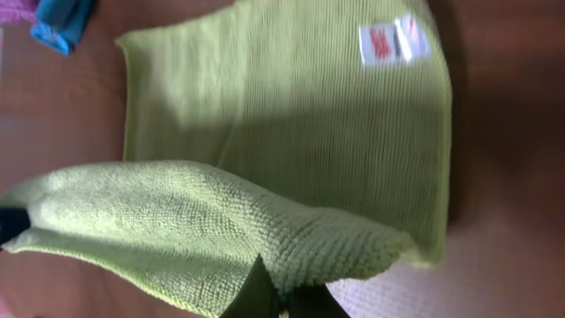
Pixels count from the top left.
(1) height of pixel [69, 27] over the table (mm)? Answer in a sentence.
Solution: It's 16 mm up.
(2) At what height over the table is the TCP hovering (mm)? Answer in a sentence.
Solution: The drop is 81 mm.
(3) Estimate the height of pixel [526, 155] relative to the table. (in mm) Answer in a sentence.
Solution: It's 0 mm up.
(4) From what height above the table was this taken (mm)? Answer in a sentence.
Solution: The camera is at 159 mm.
